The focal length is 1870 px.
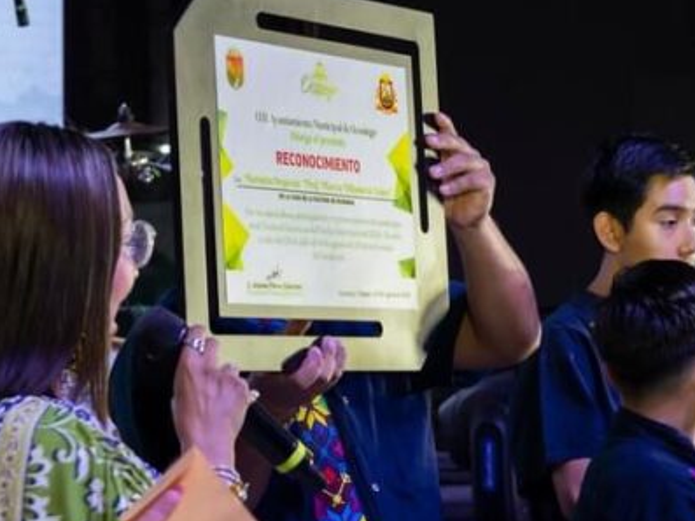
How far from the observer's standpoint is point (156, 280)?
487 centimetres

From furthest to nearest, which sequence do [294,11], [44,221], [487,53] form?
[487,53] → [294,11] → [44,221]

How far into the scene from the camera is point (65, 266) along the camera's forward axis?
179 centimetres

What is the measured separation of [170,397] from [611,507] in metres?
0.61

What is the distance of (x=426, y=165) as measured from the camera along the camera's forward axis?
237cm

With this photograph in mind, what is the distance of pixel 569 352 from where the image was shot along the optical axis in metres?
3.22

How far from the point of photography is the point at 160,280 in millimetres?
4862

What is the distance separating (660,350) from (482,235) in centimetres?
29

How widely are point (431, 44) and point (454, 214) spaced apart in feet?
0.73

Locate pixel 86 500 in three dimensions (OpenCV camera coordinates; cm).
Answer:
(-23, 21, 166)

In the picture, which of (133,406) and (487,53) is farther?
(487,53)

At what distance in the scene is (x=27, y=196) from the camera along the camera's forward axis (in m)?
1.80

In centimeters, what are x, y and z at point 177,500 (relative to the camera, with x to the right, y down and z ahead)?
(-15, 21, 160)

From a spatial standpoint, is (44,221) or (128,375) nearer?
(44,221)

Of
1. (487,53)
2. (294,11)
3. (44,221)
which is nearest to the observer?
(44,221)

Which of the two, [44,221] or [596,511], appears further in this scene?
[596,511]

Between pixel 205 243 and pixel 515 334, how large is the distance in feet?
2.05

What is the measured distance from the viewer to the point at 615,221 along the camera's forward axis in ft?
11.6

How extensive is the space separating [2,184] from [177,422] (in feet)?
1.08

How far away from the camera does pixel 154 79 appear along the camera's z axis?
16.7 feet

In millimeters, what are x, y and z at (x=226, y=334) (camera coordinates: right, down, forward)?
(-133, 82, 2057)

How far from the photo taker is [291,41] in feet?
7.16

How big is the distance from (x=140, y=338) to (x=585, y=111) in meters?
3.19
